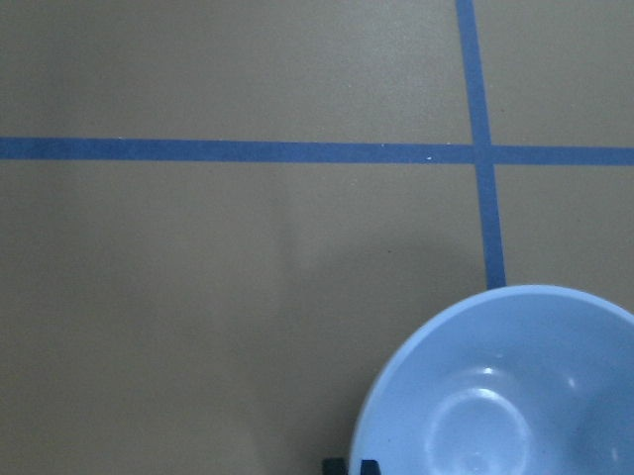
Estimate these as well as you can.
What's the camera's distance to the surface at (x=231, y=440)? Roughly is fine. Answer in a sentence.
Measured from the camera, the surface at (x=231, y=440) is 0.19 meters away.
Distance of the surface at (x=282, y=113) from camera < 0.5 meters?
yes
